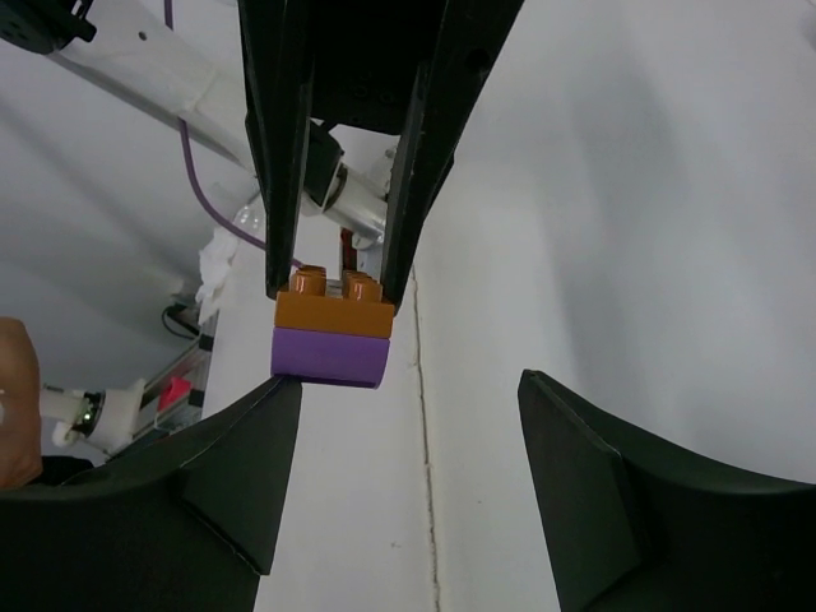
Say whether the orange lego is less than 15 millimetres from the pincer tips.
=> no
How far apart are the jaw tips and the purple plastic brick?
=> 27 millimetres
